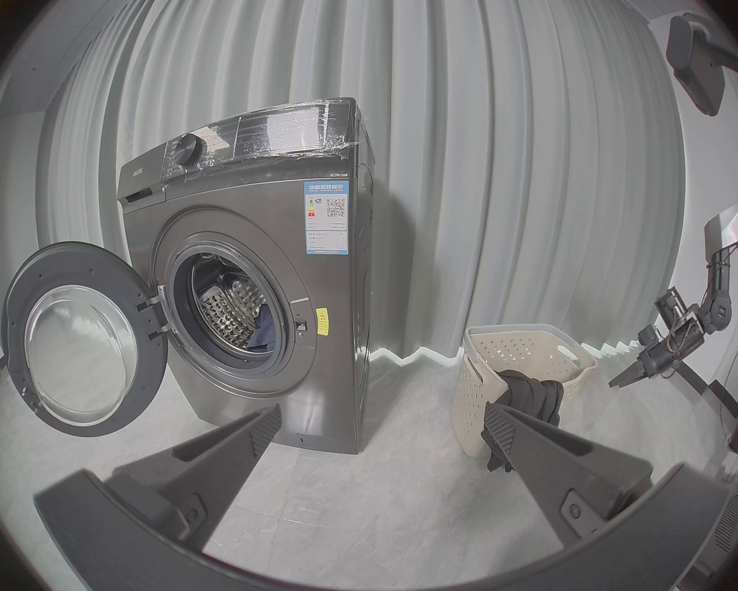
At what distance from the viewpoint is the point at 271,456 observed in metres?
0.547

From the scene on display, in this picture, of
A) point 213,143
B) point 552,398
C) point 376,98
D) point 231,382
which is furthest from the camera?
point 376,98

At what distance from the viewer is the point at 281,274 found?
0.360 metres

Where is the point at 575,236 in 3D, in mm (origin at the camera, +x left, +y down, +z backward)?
(-968, -281, -751)

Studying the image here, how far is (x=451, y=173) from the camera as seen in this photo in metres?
0.757

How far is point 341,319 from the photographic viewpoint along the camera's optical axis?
377mm

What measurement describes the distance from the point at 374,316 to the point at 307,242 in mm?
641

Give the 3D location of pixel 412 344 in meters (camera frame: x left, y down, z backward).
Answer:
(-0.206, 0.231, -1.008)

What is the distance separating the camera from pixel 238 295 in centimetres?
72.2

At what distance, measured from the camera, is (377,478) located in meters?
0.507

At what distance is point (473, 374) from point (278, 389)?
49.8 centimetres

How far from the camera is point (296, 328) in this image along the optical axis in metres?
0.400

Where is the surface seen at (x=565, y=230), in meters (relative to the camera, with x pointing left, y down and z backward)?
(-0.924, -0.312, -0.777)

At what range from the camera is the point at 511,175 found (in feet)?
2.278

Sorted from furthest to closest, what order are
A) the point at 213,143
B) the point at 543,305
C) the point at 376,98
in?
the point at 543,305, the point at 376,98, the point at 213,143

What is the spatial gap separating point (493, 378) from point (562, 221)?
895mm

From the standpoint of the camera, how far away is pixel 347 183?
0.290 m

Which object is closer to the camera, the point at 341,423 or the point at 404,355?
the point at 341,423

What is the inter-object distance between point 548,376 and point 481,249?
22.62 inches

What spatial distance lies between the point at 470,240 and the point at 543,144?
0.569 m

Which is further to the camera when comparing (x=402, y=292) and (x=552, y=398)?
(x=402, y=292)

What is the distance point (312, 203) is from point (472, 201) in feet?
2.242

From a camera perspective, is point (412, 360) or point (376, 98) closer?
point (376, 98)
